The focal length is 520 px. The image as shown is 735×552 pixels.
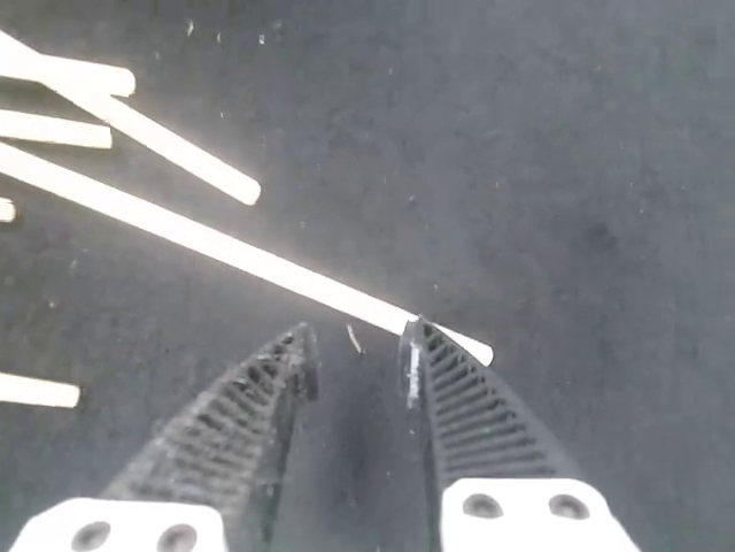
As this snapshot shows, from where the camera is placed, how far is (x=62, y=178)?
14.8 centimetres

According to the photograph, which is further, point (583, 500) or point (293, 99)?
point (293, 99)

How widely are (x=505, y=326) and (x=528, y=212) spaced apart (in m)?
0.04

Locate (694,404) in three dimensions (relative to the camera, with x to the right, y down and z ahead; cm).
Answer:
(10.6, 4.2, 16.7)

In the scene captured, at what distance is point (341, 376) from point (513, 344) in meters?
0.05

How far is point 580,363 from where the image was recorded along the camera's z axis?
0.16m

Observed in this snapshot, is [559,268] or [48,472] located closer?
[48,472]

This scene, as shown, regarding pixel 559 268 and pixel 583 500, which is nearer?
pixel 583 500

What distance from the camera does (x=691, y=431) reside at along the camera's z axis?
6.48 inches

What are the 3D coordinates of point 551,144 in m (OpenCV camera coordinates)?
(0.064, -0.043, 0.176)

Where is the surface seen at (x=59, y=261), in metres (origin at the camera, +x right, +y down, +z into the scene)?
(-0.083, -0.003, 0.144)

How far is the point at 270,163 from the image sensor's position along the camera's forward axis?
15.8 cm

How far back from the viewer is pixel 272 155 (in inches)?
6.26

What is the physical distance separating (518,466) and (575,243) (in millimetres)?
103

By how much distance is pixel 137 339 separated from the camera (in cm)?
14.3

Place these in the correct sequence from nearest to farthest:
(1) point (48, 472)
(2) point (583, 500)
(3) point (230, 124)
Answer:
1. (2) point (583, 500)
2. (1) point (48, 472)
3. (3) point (230, 124)

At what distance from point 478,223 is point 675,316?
0.07 m

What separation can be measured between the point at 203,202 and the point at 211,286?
2.5cm

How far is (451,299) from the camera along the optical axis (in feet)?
0.52

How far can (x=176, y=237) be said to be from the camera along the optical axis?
0.491 feet

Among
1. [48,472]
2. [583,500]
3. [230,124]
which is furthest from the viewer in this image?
[230,124]

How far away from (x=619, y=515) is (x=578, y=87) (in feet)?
0.46

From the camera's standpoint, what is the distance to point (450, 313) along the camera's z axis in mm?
159
